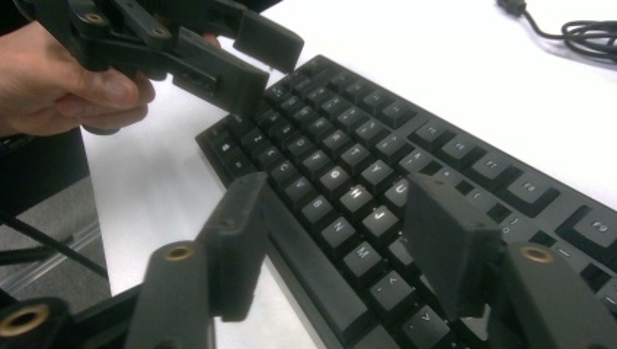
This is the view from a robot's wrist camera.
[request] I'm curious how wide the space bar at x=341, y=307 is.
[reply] ~1.6 cm
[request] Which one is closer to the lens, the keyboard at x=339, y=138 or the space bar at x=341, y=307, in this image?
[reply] the space bar
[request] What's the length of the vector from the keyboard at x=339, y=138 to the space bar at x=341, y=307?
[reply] ~10.1 cm
